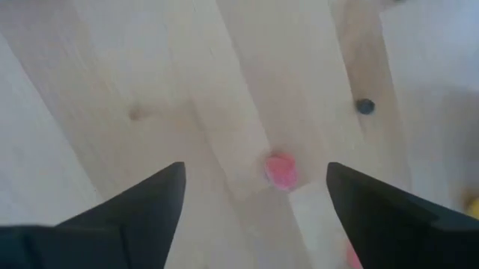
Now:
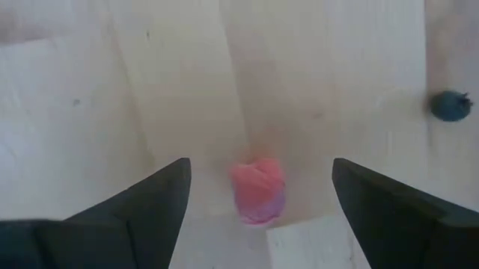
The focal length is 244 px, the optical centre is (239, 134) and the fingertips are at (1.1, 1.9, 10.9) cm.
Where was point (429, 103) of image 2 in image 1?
[356, 105]
